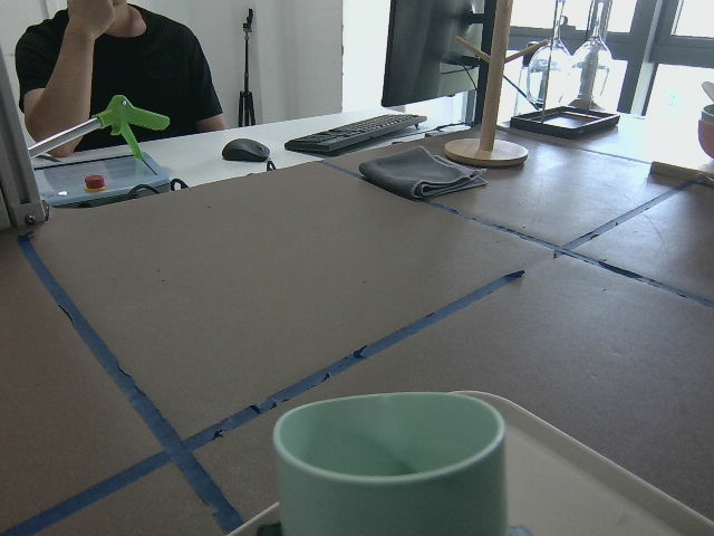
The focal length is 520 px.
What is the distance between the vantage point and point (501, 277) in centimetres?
45.5

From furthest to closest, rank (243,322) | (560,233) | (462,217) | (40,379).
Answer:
(462,217), (560,233), (243,322), (40,379)

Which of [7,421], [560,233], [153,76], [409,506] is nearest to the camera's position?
[409,506]

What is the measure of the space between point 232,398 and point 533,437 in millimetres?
173

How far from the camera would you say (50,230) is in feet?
1.731

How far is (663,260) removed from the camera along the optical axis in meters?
0.489

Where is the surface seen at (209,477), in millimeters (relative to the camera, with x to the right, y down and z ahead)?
(-74, 103, 258)

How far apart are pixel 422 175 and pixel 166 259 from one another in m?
0.350

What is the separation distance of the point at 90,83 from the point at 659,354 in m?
1.218

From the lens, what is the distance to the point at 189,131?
1.459 meters

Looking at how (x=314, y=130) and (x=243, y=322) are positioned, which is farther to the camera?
(x=314, y=130)

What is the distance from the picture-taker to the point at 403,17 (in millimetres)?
943

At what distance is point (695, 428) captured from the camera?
294mm

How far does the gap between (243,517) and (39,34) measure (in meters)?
1.342

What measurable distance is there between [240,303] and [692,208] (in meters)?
0.545

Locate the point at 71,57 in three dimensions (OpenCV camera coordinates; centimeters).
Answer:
(-60.5, -45.2, 109.4)

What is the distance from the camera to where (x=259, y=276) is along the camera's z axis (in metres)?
0.449

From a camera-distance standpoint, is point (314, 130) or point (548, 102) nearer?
point (548, 102)

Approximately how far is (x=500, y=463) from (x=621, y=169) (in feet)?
2.448

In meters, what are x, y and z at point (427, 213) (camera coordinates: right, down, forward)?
(0.080, -0.065, 0.590)

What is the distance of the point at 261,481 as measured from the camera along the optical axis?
0.257 m

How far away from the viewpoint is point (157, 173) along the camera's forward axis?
945 millimetres

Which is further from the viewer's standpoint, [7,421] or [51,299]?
[51,299]
